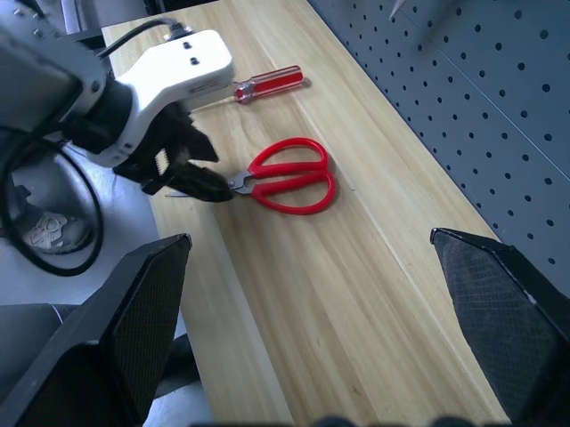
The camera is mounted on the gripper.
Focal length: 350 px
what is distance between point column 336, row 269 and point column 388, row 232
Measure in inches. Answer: 2.5 inches
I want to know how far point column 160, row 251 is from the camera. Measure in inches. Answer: 3.3 inches
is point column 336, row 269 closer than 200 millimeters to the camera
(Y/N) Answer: N
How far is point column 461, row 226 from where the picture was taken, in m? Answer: 0.330 meters
